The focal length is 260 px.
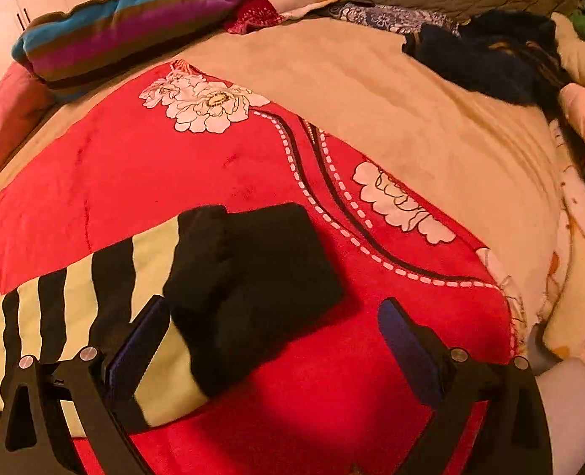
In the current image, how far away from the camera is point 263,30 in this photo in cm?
43.0

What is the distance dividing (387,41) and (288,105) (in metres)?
0.33

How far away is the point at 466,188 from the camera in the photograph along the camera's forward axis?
18.1 cm

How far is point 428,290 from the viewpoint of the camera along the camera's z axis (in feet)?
0.46

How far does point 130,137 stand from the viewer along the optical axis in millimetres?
239

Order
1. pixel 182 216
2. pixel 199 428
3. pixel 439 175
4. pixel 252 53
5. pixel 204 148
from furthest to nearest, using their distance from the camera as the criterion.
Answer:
pixel 252 53
pixel 204 148
pixel 439 175
pixel 182 216
pixel 199 428

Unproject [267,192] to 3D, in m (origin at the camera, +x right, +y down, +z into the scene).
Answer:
(-0.018, -0.033, 0.185)

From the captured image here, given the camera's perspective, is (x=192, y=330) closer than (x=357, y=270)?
Yes

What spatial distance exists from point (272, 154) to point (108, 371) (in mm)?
188

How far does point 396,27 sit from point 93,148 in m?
0.65

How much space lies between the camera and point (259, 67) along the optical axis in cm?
30.9

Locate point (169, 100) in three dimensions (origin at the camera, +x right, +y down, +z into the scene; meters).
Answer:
(-0.156, -0.175, 0.269)

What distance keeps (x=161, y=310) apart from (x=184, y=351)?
28 millimetres

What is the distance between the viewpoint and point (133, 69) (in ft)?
1.34

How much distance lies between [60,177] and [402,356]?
38.9 centimetres

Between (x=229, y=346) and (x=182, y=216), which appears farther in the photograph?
(x=182, y=216)

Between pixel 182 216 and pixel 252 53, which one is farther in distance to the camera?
pixel 252 53

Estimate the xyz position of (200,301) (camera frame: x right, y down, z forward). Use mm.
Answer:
(-44, 31, 117)

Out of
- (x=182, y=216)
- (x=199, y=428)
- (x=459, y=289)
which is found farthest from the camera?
(x=182, y=216)

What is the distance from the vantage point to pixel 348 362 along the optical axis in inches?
4.91

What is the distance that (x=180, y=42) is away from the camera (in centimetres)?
43.8

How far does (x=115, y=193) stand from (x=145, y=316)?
168 millimetres

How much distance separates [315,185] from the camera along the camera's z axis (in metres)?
0.19
